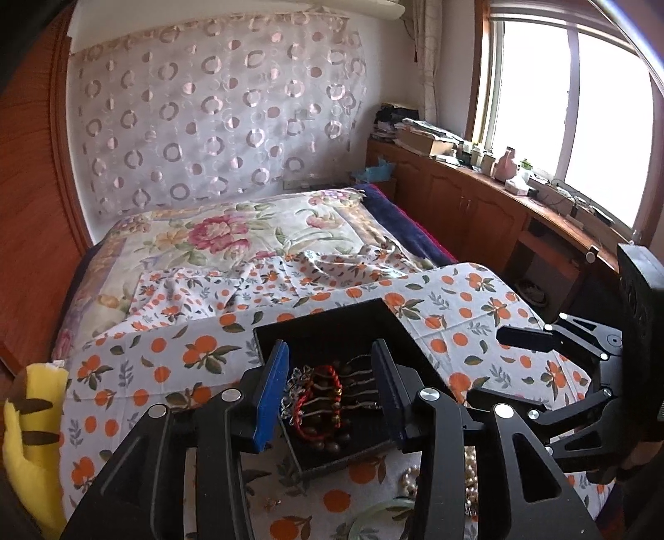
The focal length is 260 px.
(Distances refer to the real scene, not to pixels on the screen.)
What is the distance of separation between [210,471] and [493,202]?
4.884 feet

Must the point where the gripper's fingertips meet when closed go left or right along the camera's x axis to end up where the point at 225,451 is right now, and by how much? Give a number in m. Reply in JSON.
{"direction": "left", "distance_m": 0.028}

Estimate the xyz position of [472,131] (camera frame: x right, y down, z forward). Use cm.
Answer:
(104.4, -112.4, 143.1)

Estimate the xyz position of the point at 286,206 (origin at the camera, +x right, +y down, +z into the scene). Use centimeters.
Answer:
(-21.9, -36.8, 117.6)

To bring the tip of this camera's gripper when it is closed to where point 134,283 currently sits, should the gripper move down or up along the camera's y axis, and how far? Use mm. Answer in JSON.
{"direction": "up", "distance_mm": 32}

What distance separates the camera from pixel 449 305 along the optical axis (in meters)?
0.329

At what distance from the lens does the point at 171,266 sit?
78.6 centimetres

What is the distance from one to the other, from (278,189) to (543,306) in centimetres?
211.6

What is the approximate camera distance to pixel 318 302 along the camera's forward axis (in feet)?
1.043

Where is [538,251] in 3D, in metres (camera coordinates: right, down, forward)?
(1.016, -0.157, 0.949)

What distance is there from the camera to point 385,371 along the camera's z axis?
3.76 inches

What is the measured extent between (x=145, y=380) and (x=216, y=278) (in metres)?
0.481

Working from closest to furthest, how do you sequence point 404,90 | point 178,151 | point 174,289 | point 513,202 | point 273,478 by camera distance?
1. point 273,478
2. point 174,289
3. point 513,202
4. point 178,151
5. point 404,90

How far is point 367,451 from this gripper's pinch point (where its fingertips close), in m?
0.077

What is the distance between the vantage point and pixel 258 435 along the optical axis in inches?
2.64

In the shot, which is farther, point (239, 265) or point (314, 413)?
point (239, 265)

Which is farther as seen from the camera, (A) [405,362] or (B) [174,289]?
(B) [174,289]

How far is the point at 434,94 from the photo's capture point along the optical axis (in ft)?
4.986

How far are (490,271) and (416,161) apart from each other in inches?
57.51

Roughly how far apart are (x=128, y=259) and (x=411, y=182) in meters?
1.756

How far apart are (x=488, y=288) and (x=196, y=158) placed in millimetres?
1942

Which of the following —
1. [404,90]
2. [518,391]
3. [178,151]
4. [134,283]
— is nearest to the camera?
[518,391]

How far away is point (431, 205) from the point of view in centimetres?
156.5

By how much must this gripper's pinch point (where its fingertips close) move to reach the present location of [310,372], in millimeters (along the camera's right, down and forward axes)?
(-19, 46, 89)

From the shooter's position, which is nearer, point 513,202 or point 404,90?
point 513,202

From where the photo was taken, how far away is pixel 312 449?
173 millimetres

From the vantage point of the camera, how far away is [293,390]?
0.208 m
